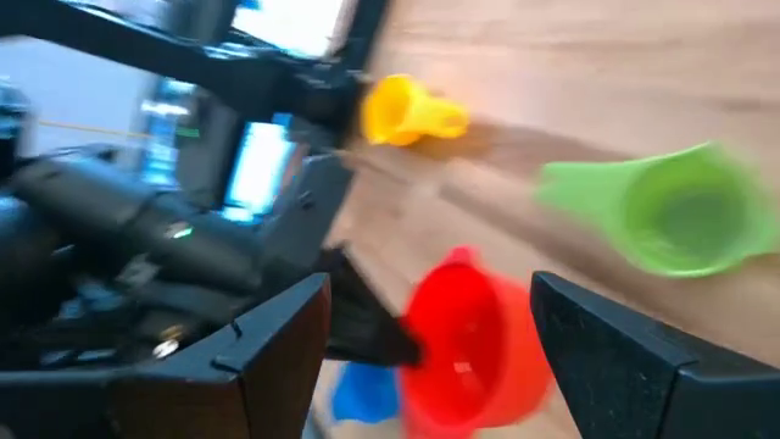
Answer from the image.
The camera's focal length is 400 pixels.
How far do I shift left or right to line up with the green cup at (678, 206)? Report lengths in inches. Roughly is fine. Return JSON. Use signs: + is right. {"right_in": 6}
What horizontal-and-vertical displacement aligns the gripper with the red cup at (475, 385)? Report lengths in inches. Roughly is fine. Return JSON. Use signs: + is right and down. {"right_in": 1, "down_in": 4}
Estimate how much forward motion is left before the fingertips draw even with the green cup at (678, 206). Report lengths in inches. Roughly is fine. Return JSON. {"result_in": 5}
